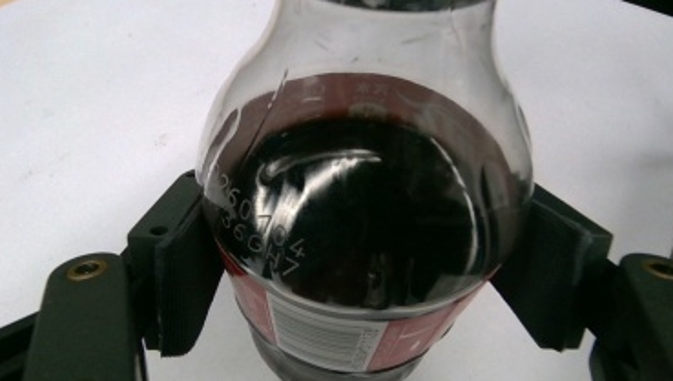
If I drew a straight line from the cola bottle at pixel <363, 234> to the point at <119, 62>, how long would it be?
about 29.5cm

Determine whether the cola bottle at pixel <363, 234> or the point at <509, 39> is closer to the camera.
the cola bottle at pixel <363, 234>

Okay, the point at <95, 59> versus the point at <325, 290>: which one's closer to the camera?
the point at <325, 290>

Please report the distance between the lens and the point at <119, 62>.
about 28.5cm

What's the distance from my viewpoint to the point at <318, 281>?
about 6.4cm

